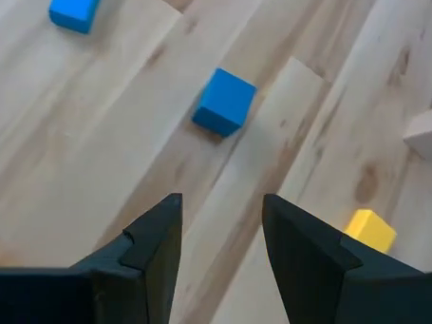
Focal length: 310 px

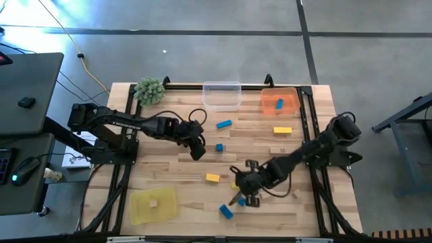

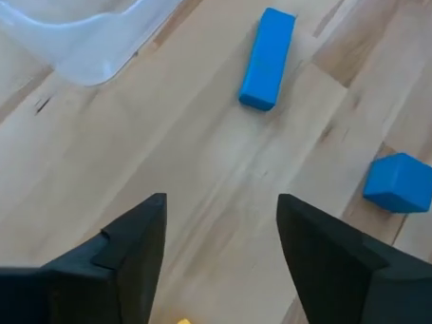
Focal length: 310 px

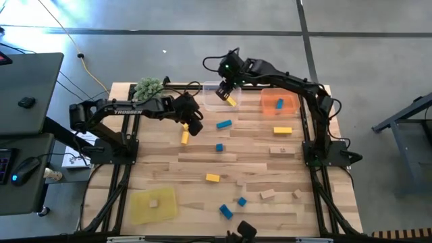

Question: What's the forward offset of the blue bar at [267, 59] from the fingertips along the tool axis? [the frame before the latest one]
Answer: Measured along the approach axis, the fingertips are short of the blue bar at [267, 59] by 13.6 centimeters.

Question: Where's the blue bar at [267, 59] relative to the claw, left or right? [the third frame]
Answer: With the gripper as reference, the blue bar at [267, 59] sits to the right.

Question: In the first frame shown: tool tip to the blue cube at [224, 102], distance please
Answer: From the fingertips, the distance to the blue cube at [224, 102] comes to 10.3 centimeters.

